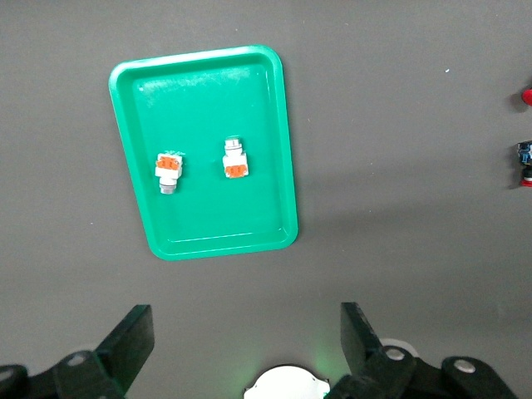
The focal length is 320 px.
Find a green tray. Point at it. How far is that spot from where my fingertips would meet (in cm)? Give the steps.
Where the fingertips would meet: pixel (248, 324), depth ~ 16.4 cm
Green tray: pixel (179, 104), depth ~ 52.2 cm
Forward = object depth - fingertip depth = 52.2 - 16.4 = 35.8 cm
Right of the fingertips ~ -13.4 cm
Down from the fingertips ~ -22.3 cm
Straight-line distance = sqrt(forward**2 + right**2 + down**2) = sqrt(35.8**2 + (-13.4)**2 + (-22.3)**2) = 44.3 cm
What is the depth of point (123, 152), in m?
0.546
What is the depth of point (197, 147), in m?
0.544
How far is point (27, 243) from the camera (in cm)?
59.7
